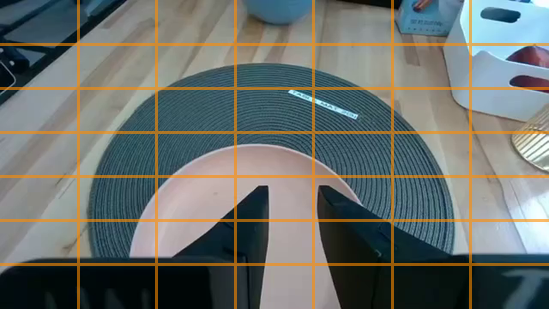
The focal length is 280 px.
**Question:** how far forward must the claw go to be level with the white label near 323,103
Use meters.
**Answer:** 0.278 metres

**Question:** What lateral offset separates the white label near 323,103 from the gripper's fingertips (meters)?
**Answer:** Right: 0.054 metres

